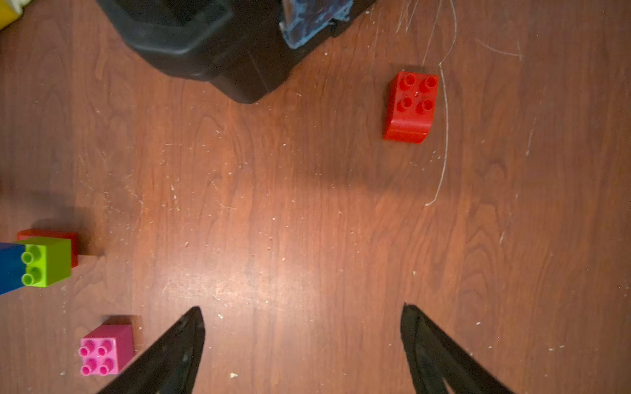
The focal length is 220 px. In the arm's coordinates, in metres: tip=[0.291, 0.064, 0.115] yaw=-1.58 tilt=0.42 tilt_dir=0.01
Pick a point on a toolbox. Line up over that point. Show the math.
Toolbox: at (211, 43)
Spot straight below the gripper: (307, 244)
Error right in the image ≈ -0.040 m
Error up in the image ≈ 0.108 m
Image right, in the arm's axes = (cos(yaw), sin(yaw)) = (cos(-1.58), sin(-1.58)) = (-0.009, -1.000)
Image up, in the arm's axes = (-sin(yaw), cos(yaw)) = (1.000, -0.009)
Move = error right × image right + error up × image up = -0.040 × (-0.009, -1.000) + 0.108 × (1.000, -0.009) = (0.108, 0.039) m
Target = tip + move = (0.291, 0.064) + (0.108, 0.039) = (0.399, 0.103) m
Length of the move = √(0.108² + 0.039²) = 0.115 m
Lined up to begin with (within 0.02 m)? 0.115 ≥ 0.02, so no
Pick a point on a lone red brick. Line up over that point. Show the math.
Lone red brick: at (409, 105)
Spot straight below the gripper: (307, 244)
Error right in the image ≈ 0.082 m
Error up in the image ≈ 0.113 m
Image right, in the arm's axes = (cos(yaw), sin(yaw)) = (cos(-1.58), sin(-1.58)) = (-0.009, -1.000)
Image up, in the arm's axes = (-sin(yaw), cos(yaw)) = (1.000, -0.009)
Move = error right × image right + error up × image up = 0.082 × (-0.009, -1.000) + 0.113 × (1.000, -0.009) = (0.112, -0.083) m
Target = tip + move = (0.291, 0.064) + (0.112, -0.083) = (0.403, -0.019) m
Length of the move = √(0.112² + (-0.083)²) = 0.139 m
Lined up to begin with (within 0.02 m)? 0.139 ≥ 0.02, so no
